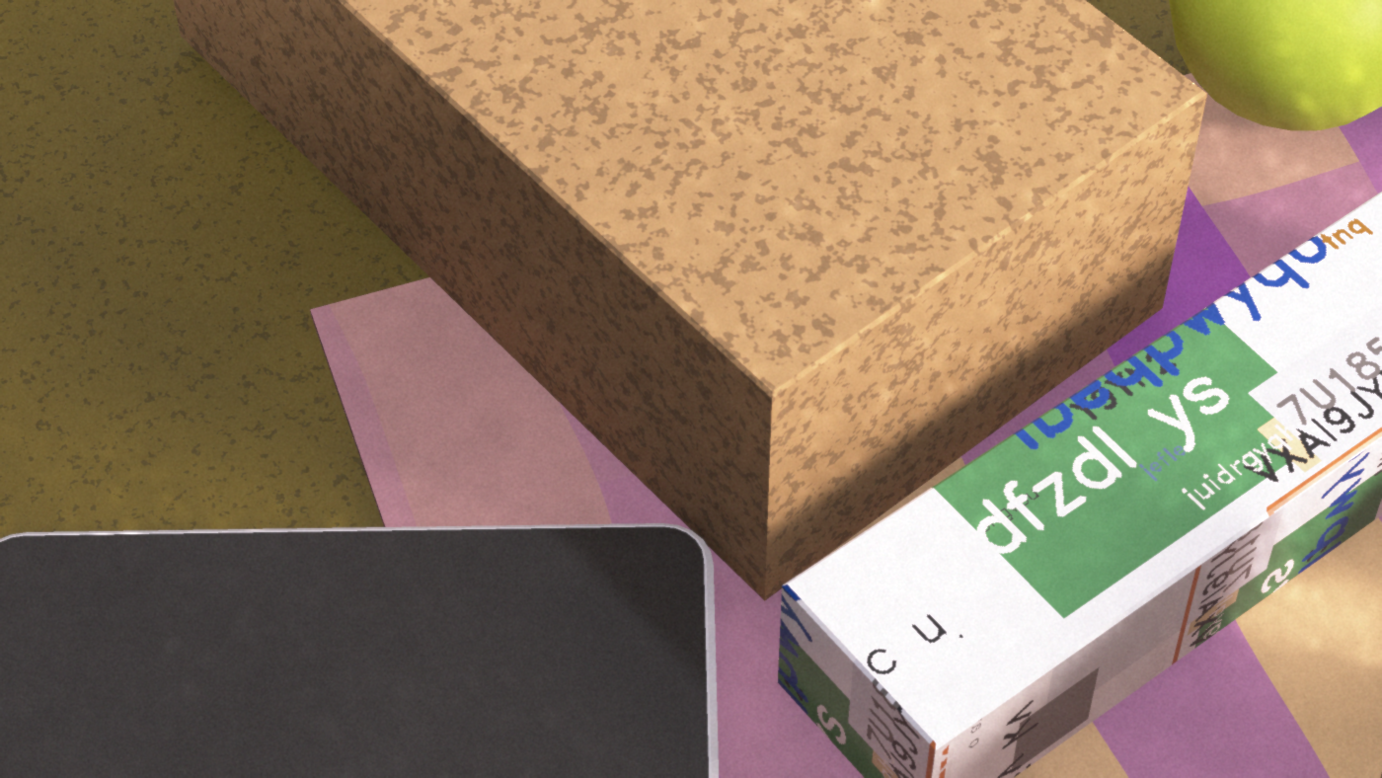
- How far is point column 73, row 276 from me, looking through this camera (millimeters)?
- Around 674 mm.
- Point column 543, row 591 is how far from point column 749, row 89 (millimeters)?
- Around 113 mm.
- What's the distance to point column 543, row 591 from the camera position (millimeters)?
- Around 609 mm.
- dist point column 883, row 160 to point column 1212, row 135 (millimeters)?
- Around 134 mm.
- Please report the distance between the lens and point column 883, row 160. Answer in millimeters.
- Around 594 mm.
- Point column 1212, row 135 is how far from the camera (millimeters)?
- Around 696 mm.
